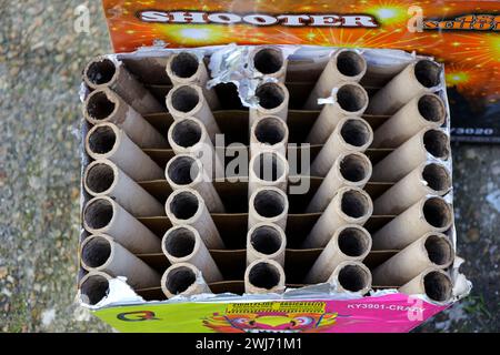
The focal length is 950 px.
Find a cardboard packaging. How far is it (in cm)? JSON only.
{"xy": [268, 199], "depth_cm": 76.7}
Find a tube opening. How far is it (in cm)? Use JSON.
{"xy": [353, 242], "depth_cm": 76.4}
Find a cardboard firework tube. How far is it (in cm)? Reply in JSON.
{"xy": [416, 260], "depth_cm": 76.2}
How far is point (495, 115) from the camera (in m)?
0.93
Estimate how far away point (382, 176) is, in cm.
83.2
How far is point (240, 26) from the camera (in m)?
0.79
